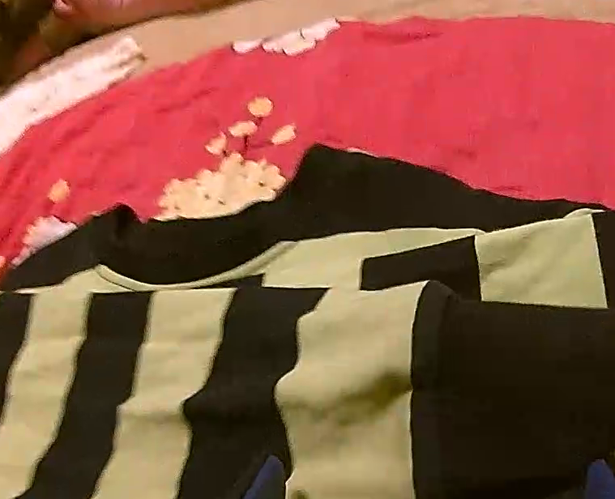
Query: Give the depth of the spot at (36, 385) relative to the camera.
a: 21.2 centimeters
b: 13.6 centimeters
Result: a
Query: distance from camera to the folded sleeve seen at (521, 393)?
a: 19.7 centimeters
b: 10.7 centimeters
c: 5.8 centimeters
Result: b
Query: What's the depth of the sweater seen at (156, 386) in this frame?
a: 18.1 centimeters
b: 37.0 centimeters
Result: a
